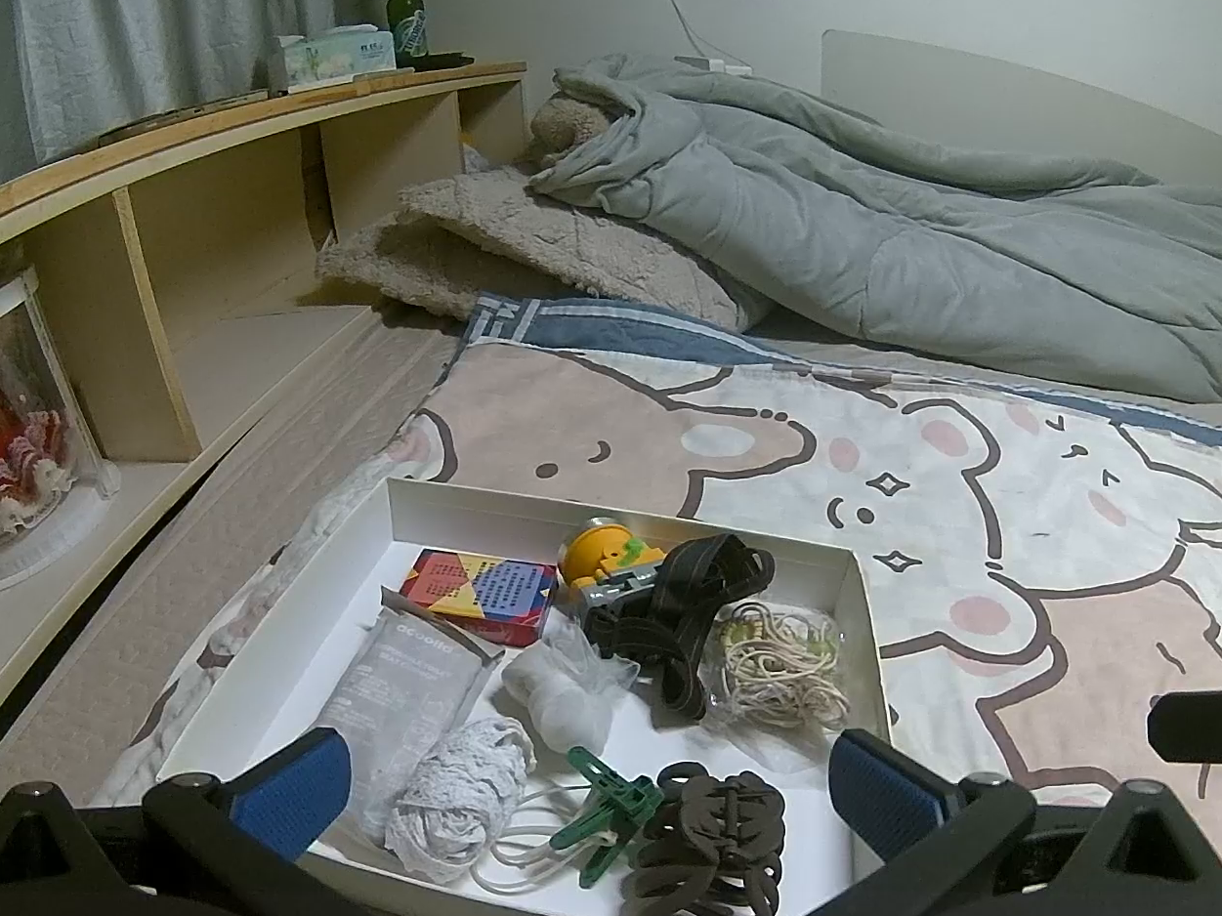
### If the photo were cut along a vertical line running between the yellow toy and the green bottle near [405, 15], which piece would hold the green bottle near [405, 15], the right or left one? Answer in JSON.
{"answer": "left"}

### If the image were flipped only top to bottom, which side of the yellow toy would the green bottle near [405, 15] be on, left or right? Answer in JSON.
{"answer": "left"}

